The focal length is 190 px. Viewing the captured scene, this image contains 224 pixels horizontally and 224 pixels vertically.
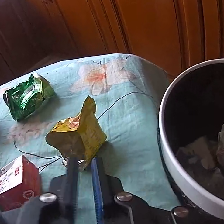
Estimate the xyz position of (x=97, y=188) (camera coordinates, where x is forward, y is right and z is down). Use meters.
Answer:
(0.092, -0.007, 0.040)

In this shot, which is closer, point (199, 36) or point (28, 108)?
point (28, 108)

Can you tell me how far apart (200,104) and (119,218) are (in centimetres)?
21.9

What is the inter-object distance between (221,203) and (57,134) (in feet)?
0.508

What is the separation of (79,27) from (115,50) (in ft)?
0.900

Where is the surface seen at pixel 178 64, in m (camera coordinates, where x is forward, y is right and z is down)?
(0.735, 0.283, -0.194)

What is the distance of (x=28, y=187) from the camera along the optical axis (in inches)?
6.06

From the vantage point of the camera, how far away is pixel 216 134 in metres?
0.247

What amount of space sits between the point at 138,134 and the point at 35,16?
1.381m

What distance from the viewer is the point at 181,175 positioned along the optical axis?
0.457 ft

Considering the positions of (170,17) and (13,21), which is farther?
(13,21)

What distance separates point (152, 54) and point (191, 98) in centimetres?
61.4

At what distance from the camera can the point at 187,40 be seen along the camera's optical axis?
0.621m

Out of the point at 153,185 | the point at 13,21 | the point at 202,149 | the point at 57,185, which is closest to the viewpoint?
the point at 57,185

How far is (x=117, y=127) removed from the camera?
216mm

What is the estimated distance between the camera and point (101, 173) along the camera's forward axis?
104 millimetres

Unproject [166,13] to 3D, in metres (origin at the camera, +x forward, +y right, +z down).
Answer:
(0.594, 0.210, -0.354)

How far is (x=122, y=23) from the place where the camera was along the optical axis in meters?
0.773

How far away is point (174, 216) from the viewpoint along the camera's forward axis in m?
0.071

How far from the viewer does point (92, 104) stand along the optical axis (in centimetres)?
18.9

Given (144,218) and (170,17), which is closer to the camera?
(144,218)

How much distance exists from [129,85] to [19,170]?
0.596 ft

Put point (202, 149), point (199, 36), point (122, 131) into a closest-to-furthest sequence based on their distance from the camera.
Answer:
1. point (122, 131)
2. point (202, 149)
3. point (199, 36)
